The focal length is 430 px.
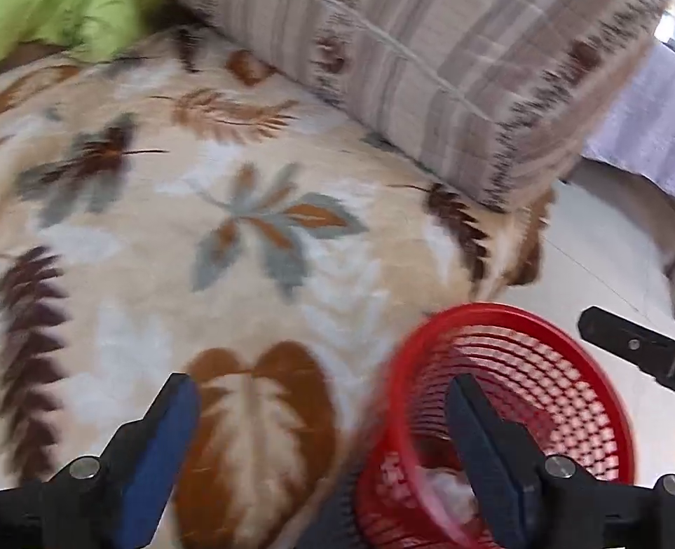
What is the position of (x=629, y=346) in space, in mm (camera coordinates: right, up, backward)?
(145, -36, -176)

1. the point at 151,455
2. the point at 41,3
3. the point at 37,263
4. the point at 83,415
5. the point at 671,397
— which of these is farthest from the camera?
the point at 671,397

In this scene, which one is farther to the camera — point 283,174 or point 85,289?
point 283,174

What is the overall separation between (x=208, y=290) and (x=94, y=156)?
202 mm

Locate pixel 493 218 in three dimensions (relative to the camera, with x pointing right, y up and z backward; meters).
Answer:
(0.169, 0.060, -0.443)

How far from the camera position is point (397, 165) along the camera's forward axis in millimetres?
450

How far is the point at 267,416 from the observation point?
0.231m

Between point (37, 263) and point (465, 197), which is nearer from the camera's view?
point (37, 263)

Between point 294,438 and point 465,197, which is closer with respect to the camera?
point 294,438

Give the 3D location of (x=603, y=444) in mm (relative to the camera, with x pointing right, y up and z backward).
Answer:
(215, -137, -280)

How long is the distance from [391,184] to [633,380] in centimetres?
98.2

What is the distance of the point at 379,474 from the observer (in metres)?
0.272

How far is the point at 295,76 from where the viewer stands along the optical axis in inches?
21.43

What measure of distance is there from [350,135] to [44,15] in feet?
1.745

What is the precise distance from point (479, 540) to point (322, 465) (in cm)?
10.0

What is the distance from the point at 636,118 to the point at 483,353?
1.633 metres

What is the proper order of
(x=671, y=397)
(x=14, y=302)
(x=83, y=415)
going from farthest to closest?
(x=671, y=397) → (x=14, y=302) → (x=83, y=415)

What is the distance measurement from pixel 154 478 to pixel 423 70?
15.98 inches

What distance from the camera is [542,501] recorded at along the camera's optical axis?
0.067 metres

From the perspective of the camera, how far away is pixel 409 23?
0.374m

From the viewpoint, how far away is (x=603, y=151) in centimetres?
150.9

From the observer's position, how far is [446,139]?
0.403 m

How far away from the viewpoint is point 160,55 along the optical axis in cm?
54.9
